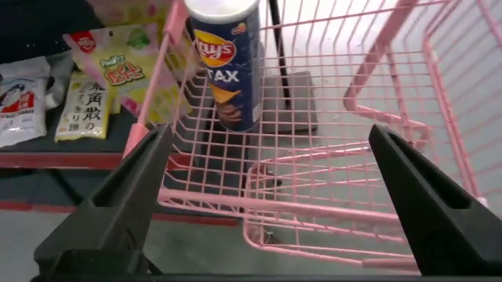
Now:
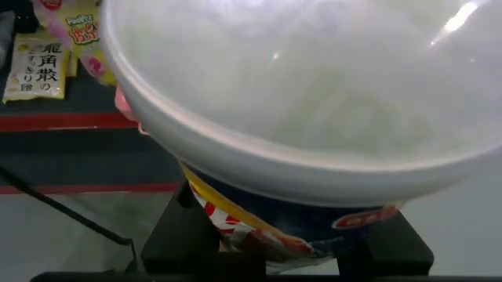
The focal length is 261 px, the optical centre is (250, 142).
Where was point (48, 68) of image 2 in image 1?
[94, 106]
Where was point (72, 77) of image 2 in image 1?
[115, 115]
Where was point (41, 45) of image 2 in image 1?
[90, 82]
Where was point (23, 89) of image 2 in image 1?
[71, 129]
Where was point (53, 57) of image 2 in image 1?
[99, 95]
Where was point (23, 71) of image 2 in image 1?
[72, 110]
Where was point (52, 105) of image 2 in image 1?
[94, 145]
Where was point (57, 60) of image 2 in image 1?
[102, 98]
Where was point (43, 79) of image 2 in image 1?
[88, 118]
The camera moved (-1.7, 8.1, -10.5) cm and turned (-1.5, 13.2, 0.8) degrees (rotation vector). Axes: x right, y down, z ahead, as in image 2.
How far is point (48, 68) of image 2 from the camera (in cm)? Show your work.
In image 1: (94, 106)
Lens distortion: small
Corrected for the turn = (94, 106) rotated by (1.5, -13.2, -0.8) degrees = (-4, 94)
Disparity in x = -4 - 48 = -52 px
Pixels from centre = -4 - 250 = -254 px
Depth = (focal length × move right - pixels from centre × move ahead) / disparity = (261 × (-1.7) - (-254) × (-10.5)) / (-52) = (-443.7 - 2667) / (-52) = -3110.7 / (-52) = 59.8 cm
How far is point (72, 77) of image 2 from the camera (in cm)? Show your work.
In image 1: (115, 115)
Lens distortion: small
Corrected for the turn = (115, 115) rotated by (1.5, -13.2, -0.8) degrees = (26, 106)
Disparity in x = 26 - 72 = -46 px
Pixels from centre = 26 - 250 = -224 px
Depth = (focal length × move right - pixels from centre × move ahead) / disparity = (261 × (-1.7) - (-224) × (-10.5)) / (-46) = (-443.7 - 2352) / (-46) = -2795.7 / (-46) = 60.8 cm
